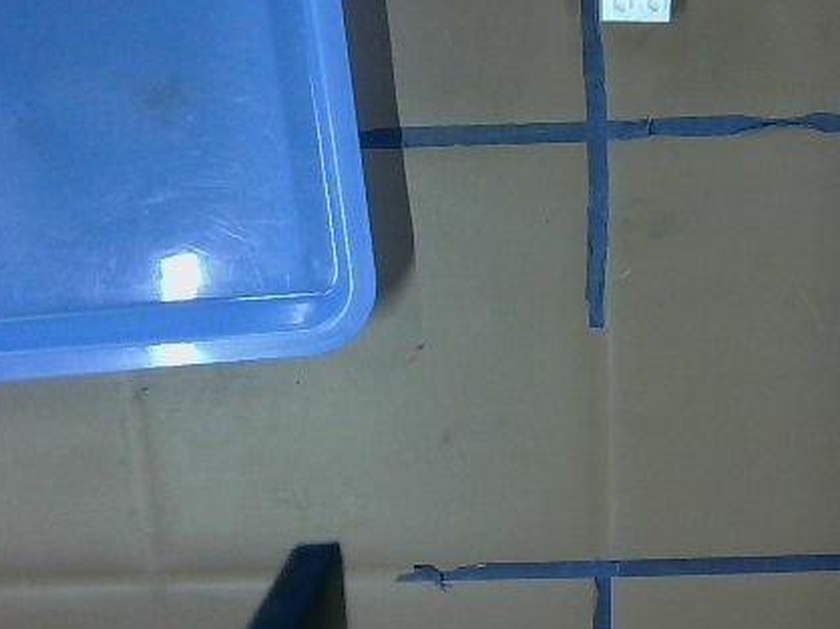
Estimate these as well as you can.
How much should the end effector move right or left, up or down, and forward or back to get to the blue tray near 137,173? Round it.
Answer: left 22 centimeters, up 5 centimeters and forward 31 centimeters
